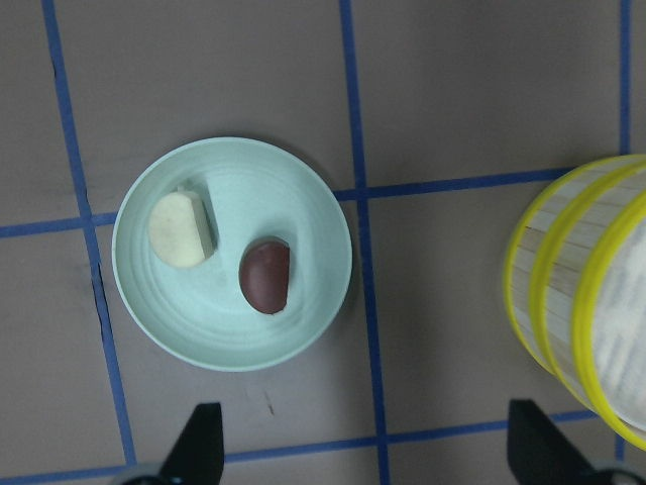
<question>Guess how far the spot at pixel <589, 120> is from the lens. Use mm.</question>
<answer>Approximately 418 mm</answer>
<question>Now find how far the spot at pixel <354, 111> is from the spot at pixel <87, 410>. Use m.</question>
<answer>Approximately 0.371 m</answer>
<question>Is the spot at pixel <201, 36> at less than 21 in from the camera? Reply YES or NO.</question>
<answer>YES</answer>
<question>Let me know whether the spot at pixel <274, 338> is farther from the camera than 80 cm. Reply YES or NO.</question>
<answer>NO</answer>
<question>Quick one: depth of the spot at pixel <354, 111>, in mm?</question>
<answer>Approximately 406 mm</answer>
